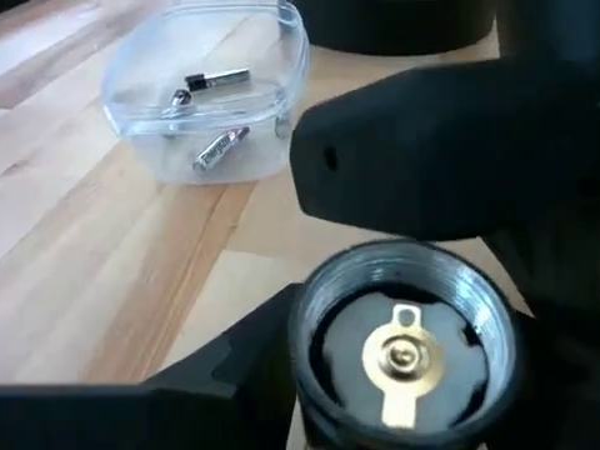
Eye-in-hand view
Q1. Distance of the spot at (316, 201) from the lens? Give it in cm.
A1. About 10cm.

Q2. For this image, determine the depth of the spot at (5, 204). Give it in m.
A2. The depth is 0.21m.

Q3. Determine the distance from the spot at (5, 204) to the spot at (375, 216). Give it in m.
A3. Somewhere around 0.21m.

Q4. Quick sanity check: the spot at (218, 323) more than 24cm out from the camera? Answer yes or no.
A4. no

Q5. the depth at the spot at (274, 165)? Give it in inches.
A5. The camera is 8in from the spot at (274, 165).

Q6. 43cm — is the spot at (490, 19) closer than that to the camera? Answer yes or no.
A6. yes

